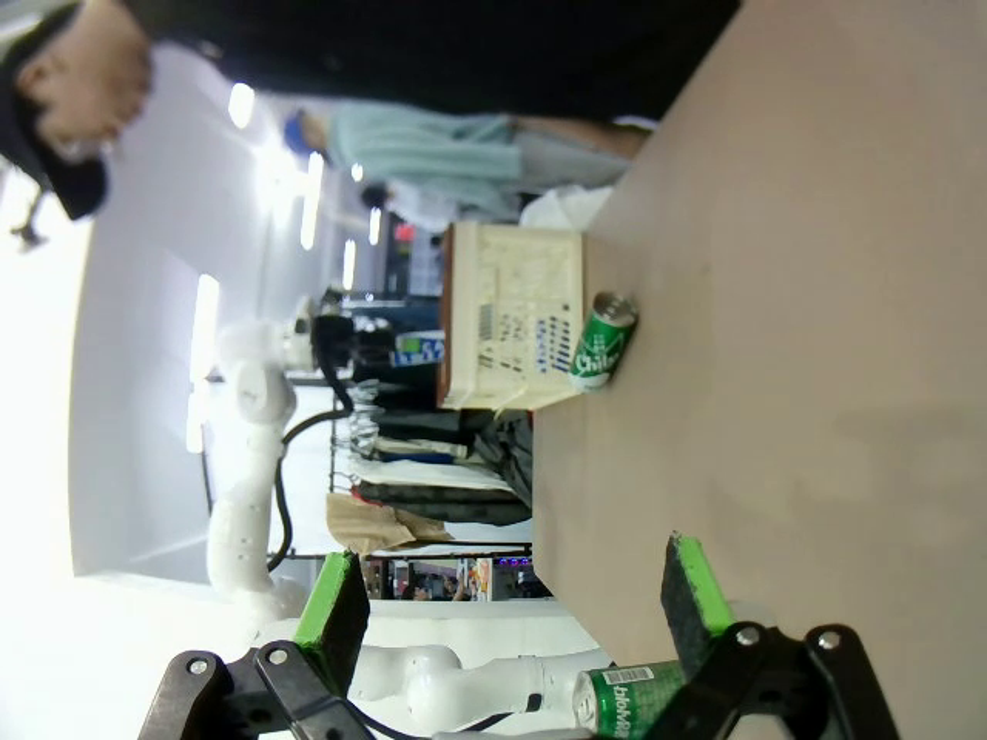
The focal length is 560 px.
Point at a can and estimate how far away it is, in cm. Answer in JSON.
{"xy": [611, 322], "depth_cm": 60.9}
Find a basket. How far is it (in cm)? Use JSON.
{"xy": [515, 289], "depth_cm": 81.1}
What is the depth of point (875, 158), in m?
0.24
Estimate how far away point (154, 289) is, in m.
2.53
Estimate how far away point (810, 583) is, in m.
0.29
